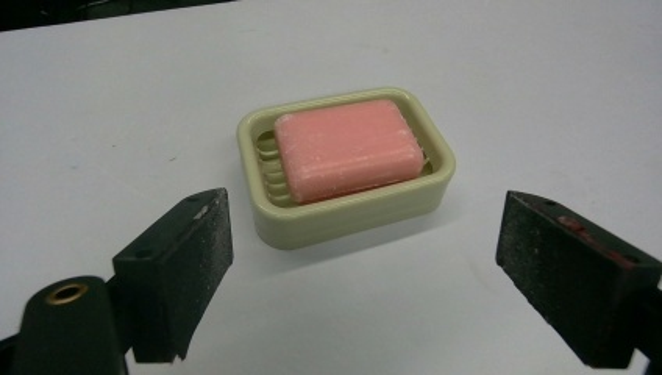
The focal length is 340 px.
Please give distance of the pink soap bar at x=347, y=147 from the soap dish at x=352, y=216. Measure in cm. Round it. That's roughly 4 cm.
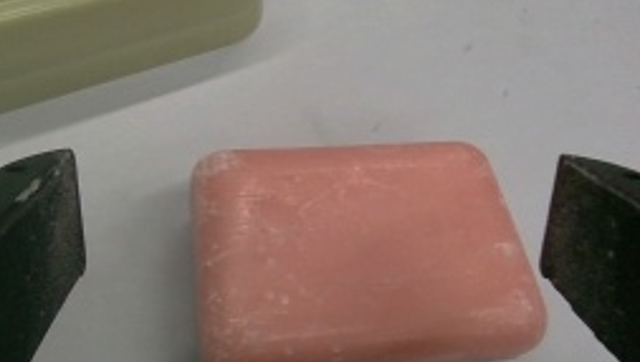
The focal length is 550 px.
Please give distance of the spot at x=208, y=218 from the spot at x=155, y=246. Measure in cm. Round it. That's roughly 3 cm.
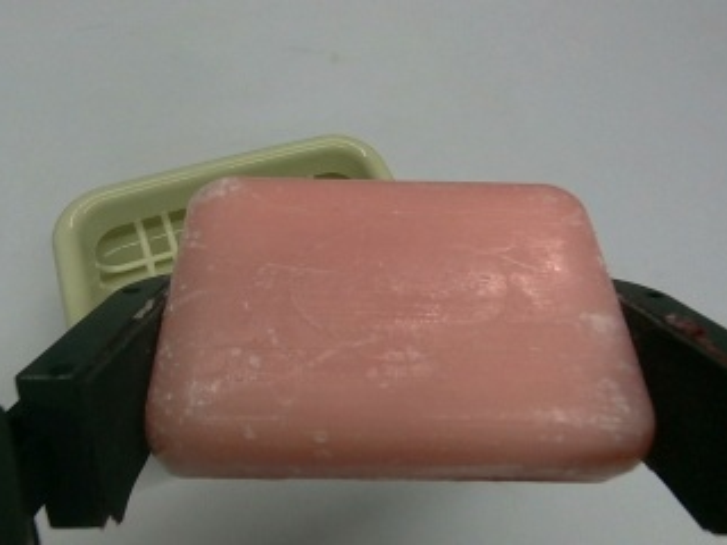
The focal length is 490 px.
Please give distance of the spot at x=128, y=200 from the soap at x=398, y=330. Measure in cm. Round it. That's roughly 14 cm.
